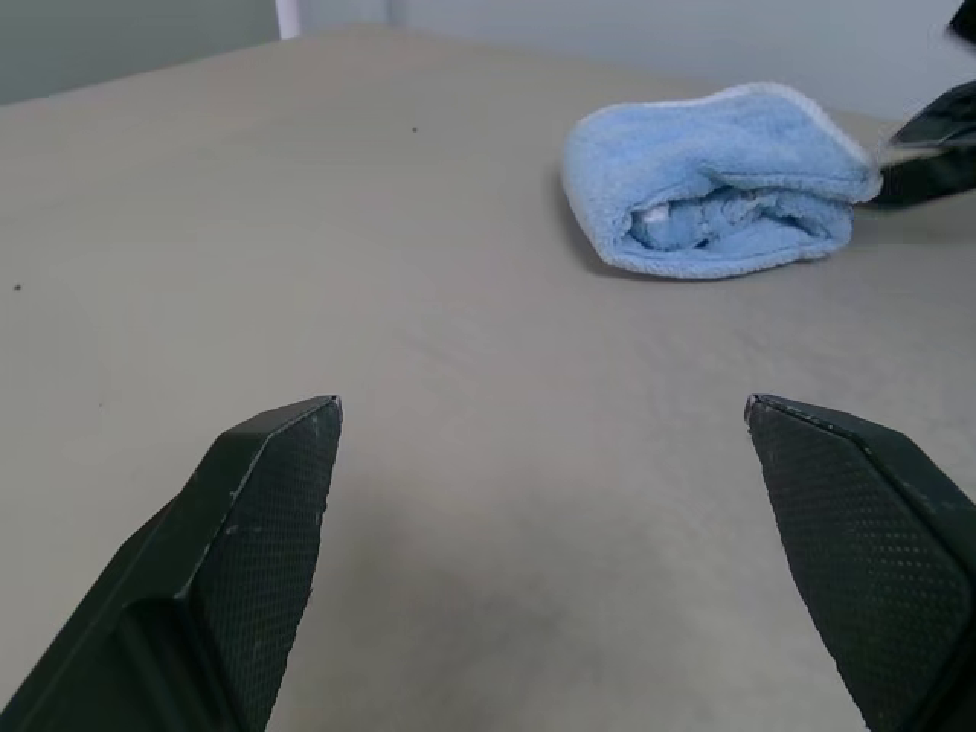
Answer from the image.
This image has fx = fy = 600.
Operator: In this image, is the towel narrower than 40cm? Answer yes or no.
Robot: yes
